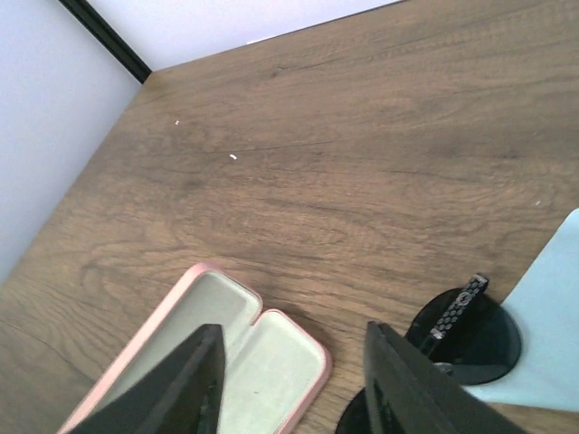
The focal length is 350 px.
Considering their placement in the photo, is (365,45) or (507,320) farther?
(365,45)

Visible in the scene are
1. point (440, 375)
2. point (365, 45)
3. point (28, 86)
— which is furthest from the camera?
point (28, 86)

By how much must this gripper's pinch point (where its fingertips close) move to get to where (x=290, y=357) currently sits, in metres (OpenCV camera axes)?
(0.001, 0.067, 0.159)

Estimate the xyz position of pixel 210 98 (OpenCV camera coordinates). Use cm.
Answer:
(-12.1, -18.6, 55.0)

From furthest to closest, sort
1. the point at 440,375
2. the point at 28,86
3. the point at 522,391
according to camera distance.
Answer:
the point at 28,86
the point at 522,391
the point at 440,375

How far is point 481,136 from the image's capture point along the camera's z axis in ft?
0.915

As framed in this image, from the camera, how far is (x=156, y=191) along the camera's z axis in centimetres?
48.0

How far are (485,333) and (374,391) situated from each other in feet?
0.481

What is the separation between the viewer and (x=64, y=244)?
0.533 m

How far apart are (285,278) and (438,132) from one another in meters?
0.182

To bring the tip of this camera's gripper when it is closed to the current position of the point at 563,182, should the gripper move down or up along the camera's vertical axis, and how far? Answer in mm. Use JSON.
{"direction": "up", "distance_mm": 57}

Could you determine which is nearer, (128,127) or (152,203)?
(152,203)

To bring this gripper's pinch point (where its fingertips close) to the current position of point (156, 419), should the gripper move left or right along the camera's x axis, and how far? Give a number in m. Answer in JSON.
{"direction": "left", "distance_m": 0.022}

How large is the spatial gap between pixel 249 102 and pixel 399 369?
461 millimetres

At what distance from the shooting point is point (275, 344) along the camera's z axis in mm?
265

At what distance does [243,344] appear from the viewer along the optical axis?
0.281 meters

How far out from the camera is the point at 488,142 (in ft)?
0.897

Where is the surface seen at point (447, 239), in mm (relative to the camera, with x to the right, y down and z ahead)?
(113, 16, 250)

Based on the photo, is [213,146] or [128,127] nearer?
[213,146]

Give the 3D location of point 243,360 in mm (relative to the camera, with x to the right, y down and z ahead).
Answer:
(-34, 112, 275)

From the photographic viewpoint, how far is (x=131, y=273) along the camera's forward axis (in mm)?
410

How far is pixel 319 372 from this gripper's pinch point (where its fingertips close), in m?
0.160

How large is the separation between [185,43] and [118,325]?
1.775ft

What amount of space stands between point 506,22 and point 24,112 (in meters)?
0.739

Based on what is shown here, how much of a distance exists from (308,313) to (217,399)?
0.187 m

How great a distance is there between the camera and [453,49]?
34.7 centimetres

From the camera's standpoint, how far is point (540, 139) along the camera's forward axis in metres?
0.254
